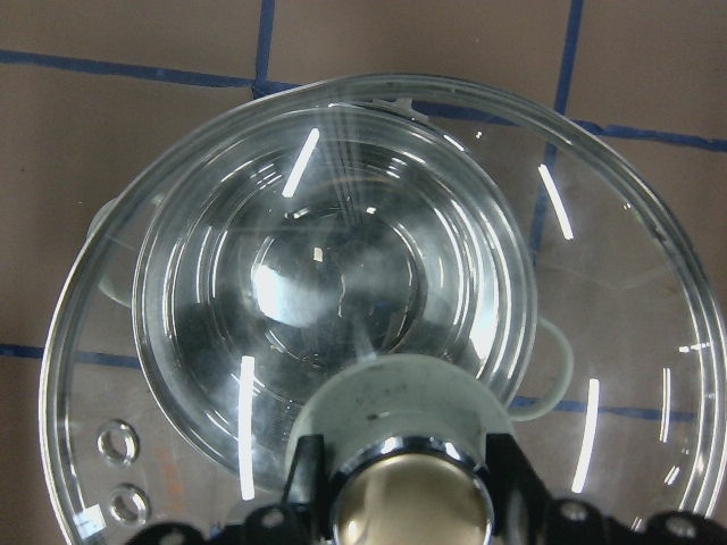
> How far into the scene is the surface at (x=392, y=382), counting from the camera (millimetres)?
About 146 millimetres.
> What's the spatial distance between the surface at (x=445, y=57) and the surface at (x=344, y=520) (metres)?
About 0.37 metres.
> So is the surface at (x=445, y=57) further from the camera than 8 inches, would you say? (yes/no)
Yes.
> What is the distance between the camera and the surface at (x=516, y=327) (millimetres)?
About 302 millimetres.
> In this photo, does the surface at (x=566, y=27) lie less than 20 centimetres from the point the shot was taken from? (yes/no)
No.
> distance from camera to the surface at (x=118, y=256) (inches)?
About 7 inches.
